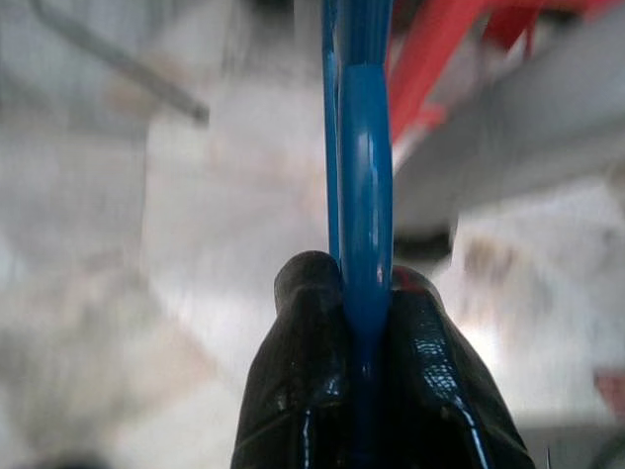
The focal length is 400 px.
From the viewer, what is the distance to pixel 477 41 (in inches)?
38.24

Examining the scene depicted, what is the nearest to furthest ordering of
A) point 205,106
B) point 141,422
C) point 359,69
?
point 359,69
point 141,422
point 205,106

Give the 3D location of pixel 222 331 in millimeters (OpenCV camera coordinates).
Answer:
(-166, 180, 745)

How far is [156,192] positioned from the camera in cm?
82.5

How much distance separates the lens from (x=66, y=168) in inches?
33.30

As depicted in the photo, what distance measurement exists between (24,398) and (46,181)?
0.42 m

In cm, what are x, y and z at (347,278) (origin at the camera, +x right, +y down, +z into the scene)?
(0.6, 0.8, 6.9)

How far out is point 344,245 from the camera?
7.0 centimetres

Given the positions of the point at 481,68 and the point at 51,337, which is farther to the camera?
the point at 481,68

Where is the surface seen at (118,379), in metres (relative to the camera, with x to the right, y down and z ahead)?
(-0.345, 0.258, 0.720)

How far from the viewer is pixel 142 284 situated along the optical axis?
2.519 feet

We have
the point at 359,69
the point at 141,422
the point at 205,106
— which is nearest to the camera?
the point at 359,69

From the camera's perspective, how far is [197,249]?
2.591 ft

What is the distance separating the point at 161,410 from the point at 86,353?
0.17m

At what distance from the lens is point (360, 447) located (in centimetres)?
6.7

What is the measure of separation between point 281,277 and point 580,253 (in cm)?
95.4

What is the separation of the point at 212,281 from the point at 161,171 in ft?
0.85

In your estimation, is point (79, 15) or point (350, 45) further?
point (79, 15)

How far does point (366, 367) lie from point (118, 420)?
2.565 ft

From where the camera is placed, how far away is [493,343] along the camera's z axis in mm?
773

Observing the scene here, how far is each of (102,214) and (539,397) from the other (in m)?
0.92

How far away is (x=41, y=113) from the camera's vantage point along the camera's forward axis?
2.888ft

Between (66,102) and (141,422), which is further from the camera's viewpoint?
(66,102)
